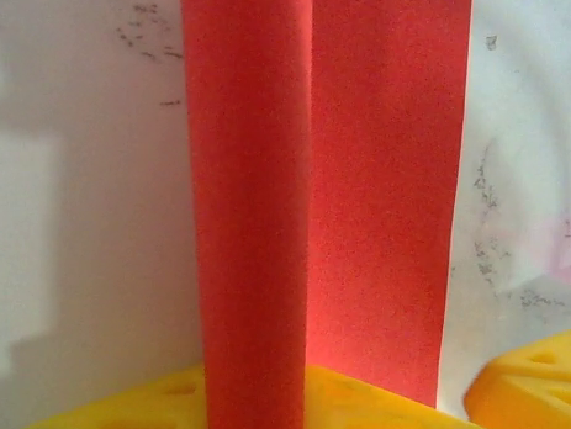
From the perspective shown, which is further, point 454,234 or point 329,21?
point 454,234

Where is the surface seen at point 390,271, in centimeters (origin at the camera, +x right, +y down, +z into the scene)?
(2.4, 1.3, 11.3)

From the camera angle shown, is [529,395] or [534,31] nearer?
[529,395]

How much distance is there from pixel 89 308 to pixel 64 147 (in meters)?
0.03

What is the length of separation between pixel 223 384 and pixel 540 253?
0.13 meters

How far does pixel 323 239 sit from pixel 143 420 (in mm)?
49

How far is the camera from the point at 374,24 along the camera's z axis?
9.6cm

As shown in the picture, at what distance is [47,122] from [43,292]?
0.99 inches

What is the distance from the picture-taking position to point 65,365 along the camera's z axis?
74 mm

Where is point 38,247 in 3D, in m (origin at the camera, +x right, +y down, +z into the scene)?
(-0.036, 0.005, 0.068)

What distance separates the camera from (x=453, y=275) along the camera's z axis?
0.428 ft

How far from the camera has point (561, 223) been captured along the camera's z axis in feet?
0.52

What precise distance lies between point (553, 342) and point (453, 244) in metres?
0.03

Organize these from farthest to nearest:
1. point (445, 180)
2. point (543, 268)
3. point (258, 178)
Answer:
point (543, 268) > point (445, 180) > point (258, 178)

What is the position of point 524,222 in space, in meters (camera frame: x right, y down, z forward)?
(0.070, 0.003, 0.146)

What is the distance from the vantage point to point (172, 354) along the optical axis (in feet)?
0.28

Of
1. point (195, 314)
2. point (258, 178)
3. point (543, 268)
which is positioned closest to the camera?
point (258, 178)

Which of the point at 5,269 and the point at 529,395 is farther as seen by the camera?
the point at 529,395

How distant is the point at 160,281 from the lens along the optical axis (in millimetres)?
81

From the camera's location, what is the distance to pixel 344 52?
0.306ft

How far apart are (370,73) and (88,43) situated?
0.06 metres

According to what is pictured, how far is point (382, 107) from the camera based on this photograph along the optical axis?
0.10 m

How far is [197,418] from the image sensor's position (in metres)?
0.07
